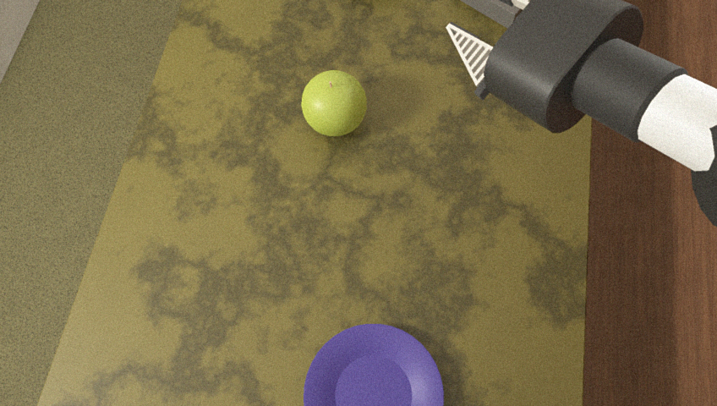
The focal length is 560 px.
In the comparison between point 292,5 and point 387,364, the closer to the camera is point 387,364.
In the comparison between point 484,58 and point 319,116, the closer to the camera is point 484,58.
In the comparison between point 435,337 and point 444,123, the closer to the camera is point 435,337.
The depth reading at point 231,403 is sixty-four centimetres.
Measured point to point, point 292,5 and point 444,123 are thirty centimetres apart.
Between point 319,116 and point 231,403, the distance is thirty-five centimetres.
